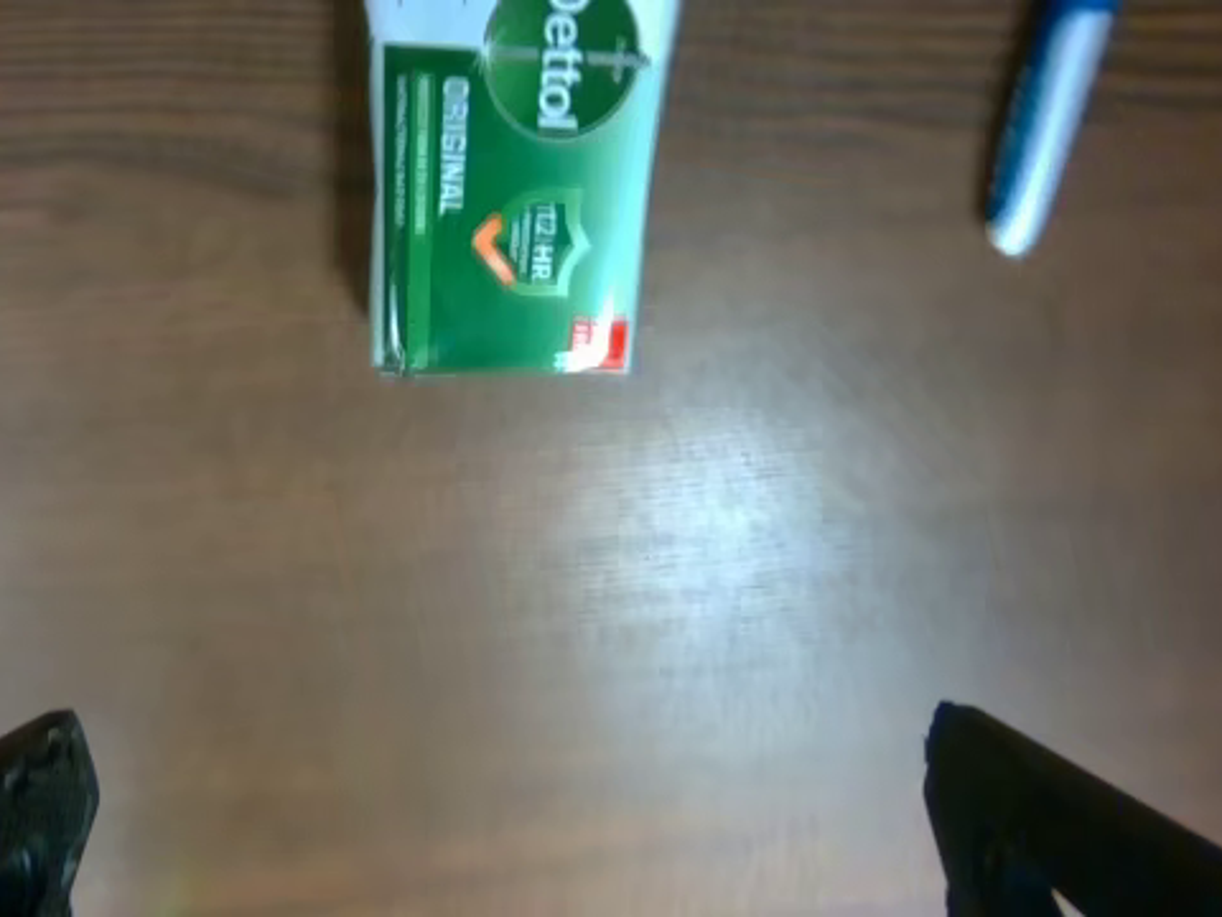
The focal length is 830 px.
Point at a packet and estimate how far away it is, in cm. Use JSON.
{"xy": [515, 80], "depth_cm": 14.6}
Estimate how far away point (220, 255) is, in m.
0.19
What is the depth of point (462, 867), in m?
0.29
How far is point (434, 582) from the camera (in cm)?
23.4
